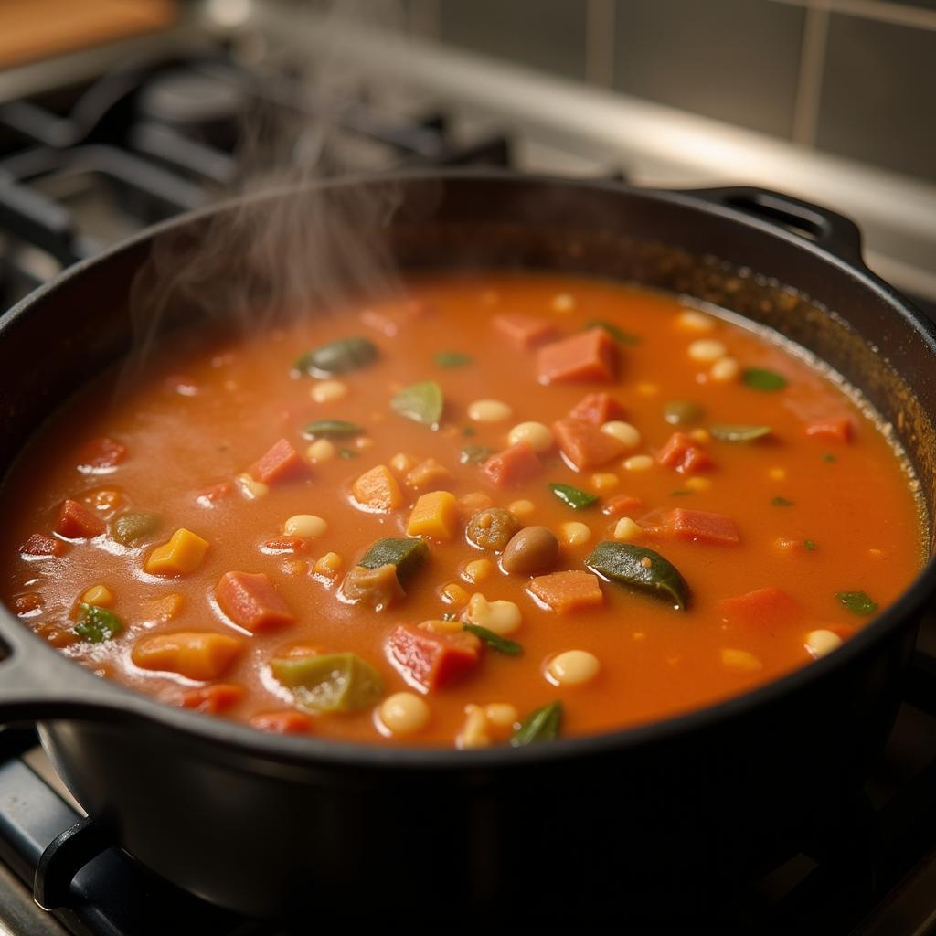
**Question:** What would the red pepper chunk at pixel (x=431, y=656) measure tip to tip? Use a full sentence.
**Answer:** Physically, the red pepper chunk at pixel (x=431, y=656) is about 1 inch in length.

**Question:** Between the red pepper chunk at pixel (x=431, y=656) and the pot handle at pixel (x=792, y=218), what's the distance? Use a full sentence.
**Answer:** The pot handle at pixel (x=792, y=218) lies at a distance from the red pepper chunk at pixel (x=431, y=656) of about 10 inches.

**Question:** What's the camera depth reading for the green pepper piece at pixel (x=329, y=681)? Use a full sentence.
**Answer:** The green pepper piece at pixel (x=329, y=681) has a depth from the camera of 20 inches.

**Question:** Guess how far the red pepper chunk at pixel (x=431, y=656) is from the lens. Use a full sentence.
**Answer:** The distance between the lens and the red pepper chunk at pixel (x=431, y=656) is 20 inches.

